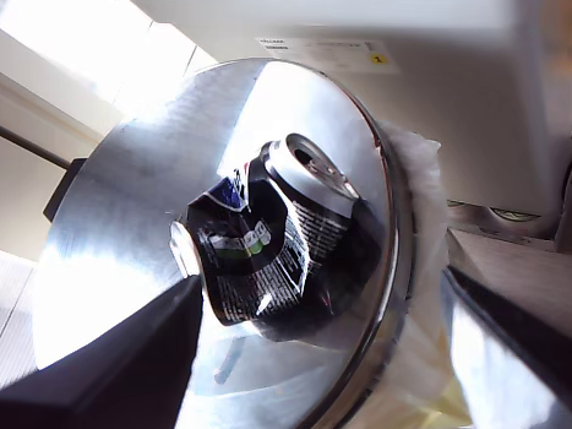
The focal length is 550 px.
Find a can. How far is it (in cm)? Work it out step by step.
Pixel: (261, 235)
Edges: (227, 178), (332, 312)
Size in pixels = √((332 - 227)² + (312 - 178)²) = 170 px
Physical size ≈ 10.3 cm
Distance = focal length · physical size / size in pixels = 550 · 10.3 / 170 = 33.3 cm
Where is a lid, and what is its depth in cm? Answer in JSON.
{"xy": [261, 395], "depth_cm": 30.9}
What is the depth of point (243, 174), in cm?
33.0
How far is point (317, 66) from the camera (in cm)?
52.5
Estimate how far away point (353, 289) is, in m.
0.31
